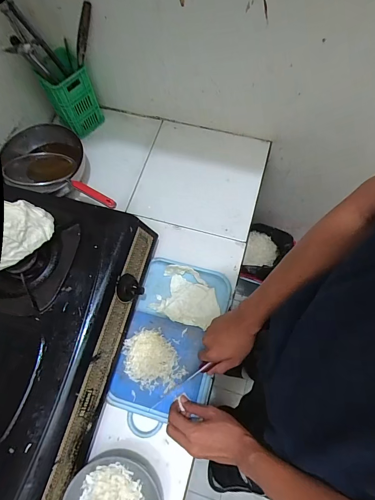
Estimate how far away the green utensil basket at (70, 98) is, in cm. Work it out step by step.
Edge pixels: (55, 49), (96, 129)
Actual size ≈ 21.6 cm
Size in pixels = √((96 - 55)² + (129 - 49)²) = 90 px
Focal length ≈ 310 px
Depth = focal length × actual size / size in pixels = 310 × 21.6 / 90 = 74.4 cm
